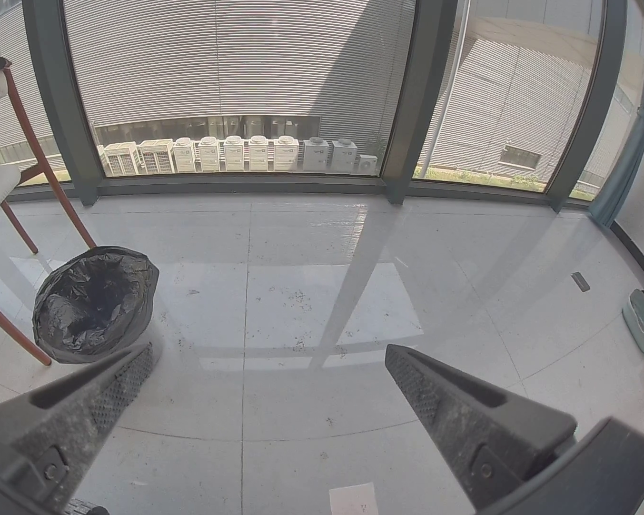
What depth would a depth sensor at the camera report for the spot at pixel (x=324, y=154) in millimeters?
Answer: ~1073 millimeters
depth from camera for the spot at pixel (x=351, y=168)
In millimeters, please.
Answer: ~1149 millimeters
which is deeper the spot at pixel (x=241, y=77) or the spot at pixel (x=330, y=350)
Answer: The spot at pixel (x=241, y=77)
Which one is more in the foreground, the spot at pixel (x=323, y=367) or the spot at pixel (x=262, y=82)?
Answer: The spot at pixel (x=323, y=367)
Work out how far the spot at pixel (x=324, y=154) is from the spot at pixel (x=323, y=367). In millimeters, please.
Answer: ~880 millimeters
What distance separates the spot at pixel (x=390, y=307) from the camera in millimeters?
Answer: ~749 millimeters
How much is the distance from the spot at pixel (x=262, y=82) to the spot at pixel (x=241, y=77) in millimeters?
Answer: ~83 millimeters
